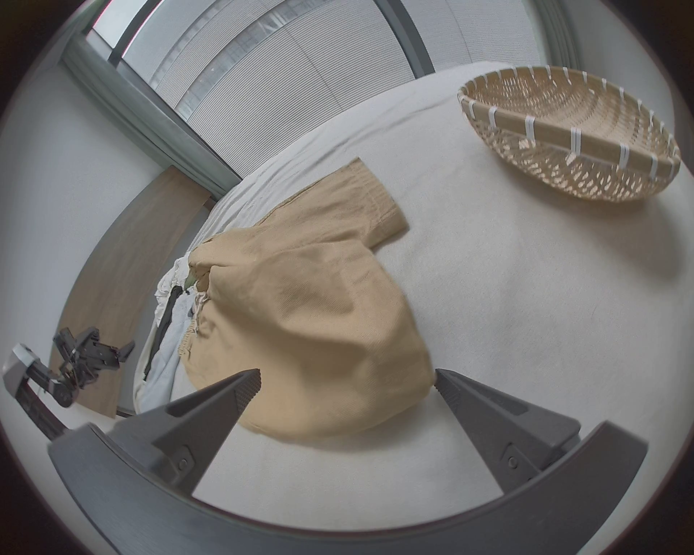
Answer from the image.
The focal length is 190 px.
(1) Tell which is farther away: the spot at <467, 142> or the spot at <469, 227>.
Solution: the spot at <467, 142>
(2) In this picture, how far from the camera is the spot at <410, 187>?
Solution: 0.201 m
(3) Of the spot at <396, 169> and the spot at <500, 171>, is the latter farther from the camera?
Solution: no
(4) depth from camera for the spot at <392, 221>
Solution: 0.165 m
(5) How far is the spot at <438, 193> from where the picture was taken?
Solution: 0.173 m
